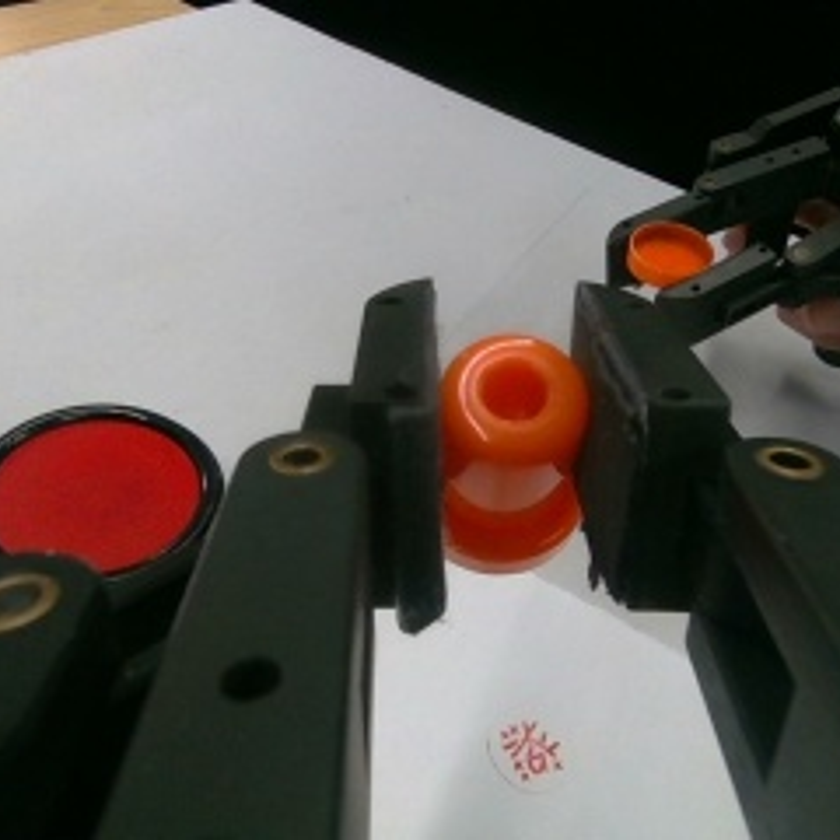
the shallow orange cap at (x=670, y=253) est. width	1.1 in
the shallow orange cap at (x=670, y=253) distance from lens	9.7 in
